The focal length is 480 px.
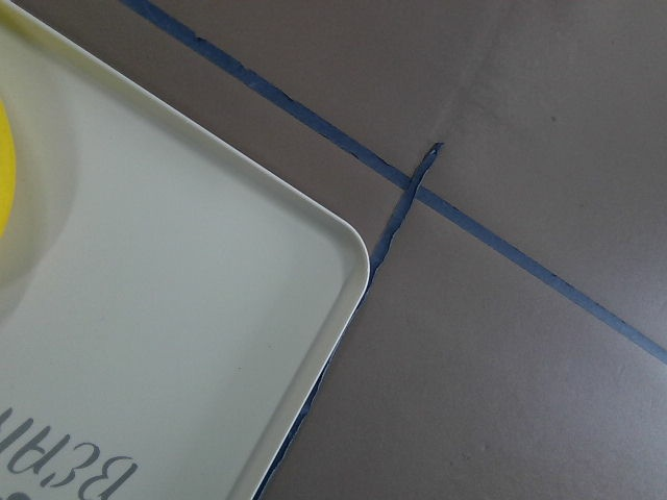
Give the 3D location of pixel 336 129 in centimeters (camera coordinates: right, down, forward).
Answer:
(0.1, -8.1, 31.7)

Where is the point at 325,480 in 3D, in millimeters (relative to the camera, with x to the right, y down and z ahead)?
(-5, 148, 314)

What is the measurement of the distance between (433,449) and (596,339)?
0.538 ft

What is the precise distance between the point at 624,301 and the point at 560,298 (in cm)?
6.7

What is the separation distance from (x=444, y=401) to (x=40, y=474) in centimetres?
25.1

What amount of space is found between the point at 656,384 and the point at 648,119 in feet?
0.738

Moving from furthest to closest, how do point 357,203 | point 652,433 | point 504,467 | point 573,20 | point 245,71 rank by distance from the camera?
1. point 652,433
2. point 573,20
3. point 504,467
4. point 357,203
5. point 245,71

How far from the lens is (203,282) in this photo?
11.34 inches

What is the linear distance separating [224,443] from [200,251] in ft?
0.381

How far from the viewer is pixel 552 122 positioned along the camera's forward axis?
374 millimetres

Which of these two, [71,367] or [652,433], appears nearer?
[71,367]

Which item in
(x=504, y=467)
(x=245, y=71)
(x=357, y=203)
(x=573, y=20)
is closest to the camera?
(x=245, y=71)

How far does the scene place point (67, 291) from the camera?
26.5cm

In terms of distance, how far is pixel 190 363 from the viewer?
0.285 metres

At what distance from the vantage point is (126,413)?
0.899ft

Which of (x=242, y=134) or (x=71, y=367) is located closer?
(x=71, y=367)

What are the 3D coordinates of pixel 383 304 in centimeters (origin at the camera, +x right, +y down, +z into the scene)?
(3.3, 3.5, 32.7)

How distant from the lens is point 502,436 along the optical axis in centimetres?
35.8

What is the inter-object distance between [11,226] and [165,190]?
80 millimetres

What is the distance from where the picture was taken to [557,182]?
1.231 ft

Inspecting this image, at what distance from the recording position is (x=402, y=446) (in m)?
0.332

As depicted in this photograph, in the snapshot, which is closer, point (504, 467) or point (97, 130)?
point (97, 130)

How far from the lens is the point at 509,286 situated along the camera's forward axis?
36.0 centimetres
